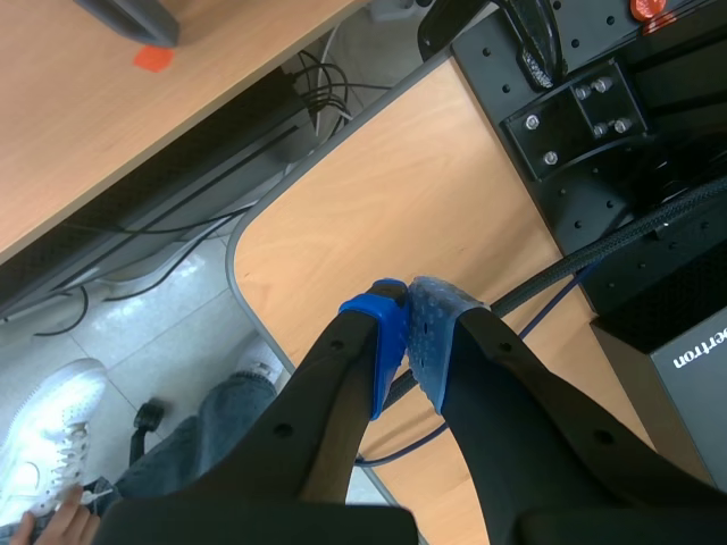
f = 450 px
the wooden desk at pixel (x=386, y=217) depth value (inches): 13.8
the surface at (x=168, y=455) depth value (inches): 32.3
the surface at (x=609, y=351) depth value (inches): 14.6
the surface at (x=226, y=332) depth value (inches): 43.3
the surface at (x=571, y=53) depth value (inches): 12.8
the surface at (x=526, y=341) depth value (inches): 14.9
